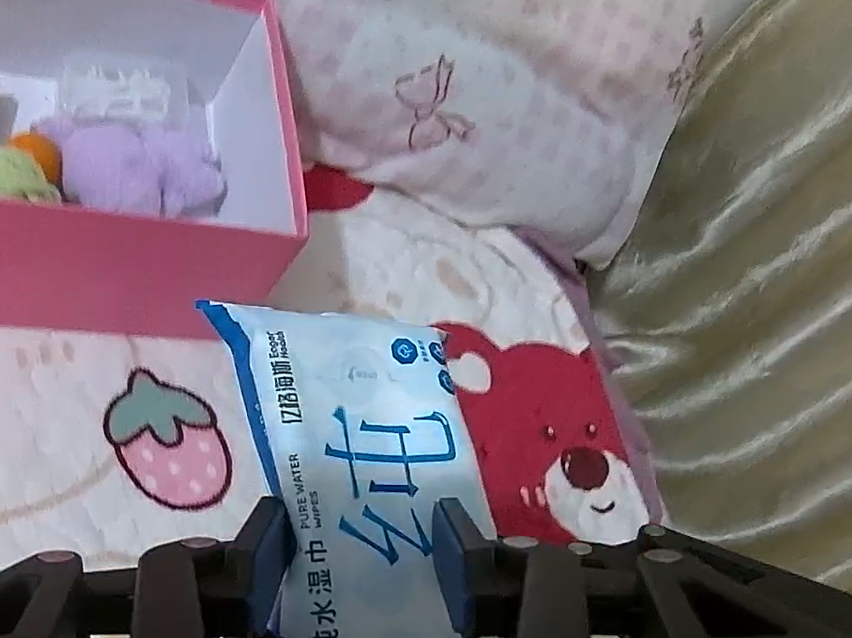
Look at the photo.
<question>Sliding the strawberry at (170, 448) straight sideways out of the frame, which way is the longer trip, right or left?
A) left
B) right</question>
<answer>B)</answer>
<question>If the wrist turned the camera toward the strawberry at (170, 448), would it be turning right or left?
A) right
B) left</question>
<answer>B)</answer>
